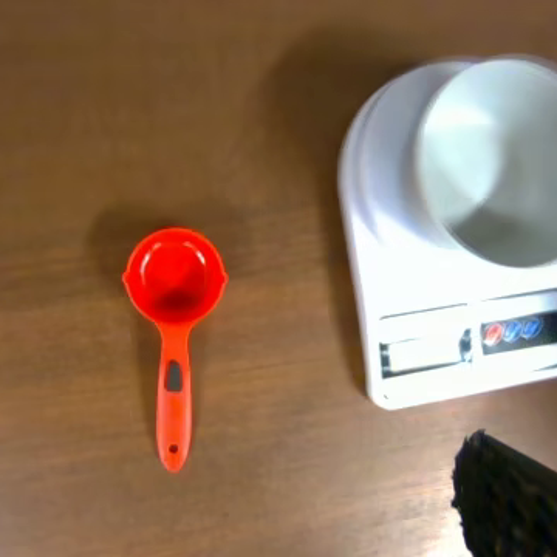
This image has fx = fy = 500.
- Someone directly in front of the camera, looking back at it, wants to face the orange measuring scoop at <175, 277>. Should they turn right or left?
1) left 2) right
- 2
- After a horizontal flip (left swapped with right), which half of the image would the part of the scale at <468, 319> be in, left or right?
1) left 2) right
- 1
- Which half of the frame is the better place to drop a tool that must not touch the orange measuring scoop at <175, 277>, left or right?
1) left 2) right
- 2
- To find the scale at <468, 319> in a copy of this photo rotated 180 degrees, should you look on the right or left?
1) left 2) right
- 1
